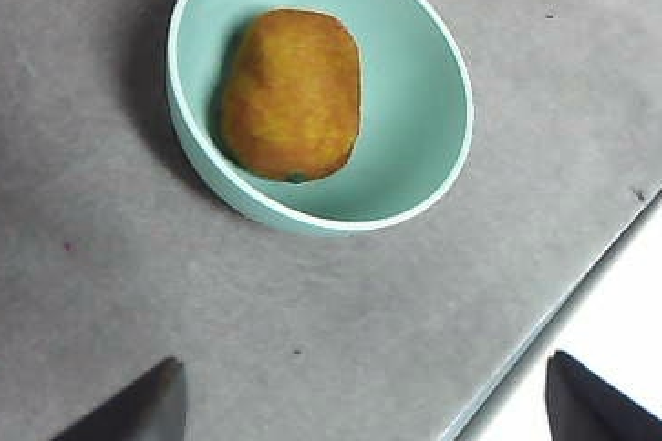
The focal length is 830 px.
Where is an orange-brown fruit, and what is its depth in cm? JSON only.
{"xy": [292, 86], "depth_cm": 30.5}
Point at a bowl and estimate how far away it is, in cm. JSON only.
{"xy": [411, 152], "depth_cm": 34.0}
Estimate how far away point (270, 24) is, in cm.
31.5
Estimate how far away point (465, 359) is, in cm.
34.7
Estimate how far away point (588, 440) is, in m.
0.101
